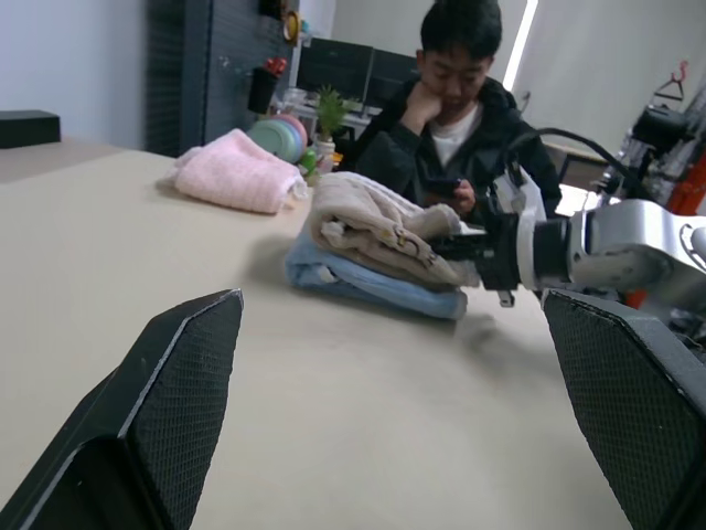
Question: Okay, how far behind point (511, 394) does point (475, 115) sit? (Unit: inches) A rough figure will do. Digits only.
Answer: 28

Question: Determine whether point (450, 345) is located at a distance greater than 8 inches from the camera. Write 1 for yes and 0 for no.
Answer: 1

Question: I'd like the distance from the camera to point (384, 202). (Unit: inches) A rough figure will do. Digits only.
Answer: 16

Question: How far is point (199, 442) from where the picture was taken? (Unit: inches) A rough figure will do. Digits only.
Answer: 3

Question: Check which of point (605, 348) and point (284, 288) is farther from the camera.
Answer: point (284, 288)

Question: Let me check the distance from point (450, 345) to point (384, 202). (Unit: inches) A rough figure will do. Digits only.
Answer: 6

